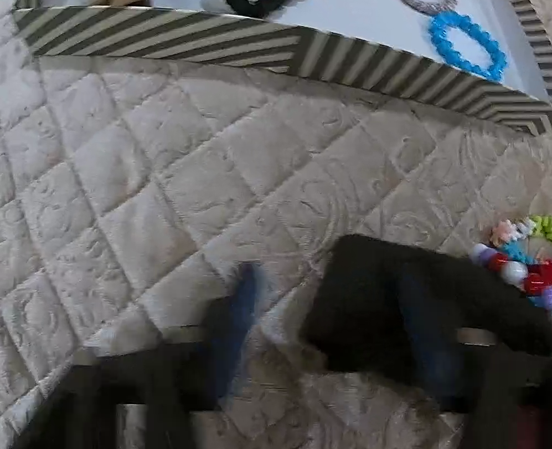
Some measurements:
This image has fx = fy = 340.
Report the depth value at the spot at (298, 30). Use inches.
4.7 inches.

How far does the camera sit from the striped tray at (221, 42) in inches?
5.1 inches.

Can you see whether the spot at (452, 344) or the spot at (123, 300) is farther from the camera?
The spot at (123, 300).

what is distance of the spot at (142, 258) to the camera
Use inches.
4.9 inches.

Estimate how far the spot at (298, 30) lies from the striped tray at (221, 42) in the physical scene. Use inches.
1.4 inches.

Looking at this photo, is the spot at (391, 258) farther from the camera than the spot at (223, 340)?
Yep.

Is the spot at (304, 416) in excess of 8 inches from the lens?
Nope.

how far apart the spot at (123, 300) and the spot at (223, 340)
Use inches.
2.1 inches.

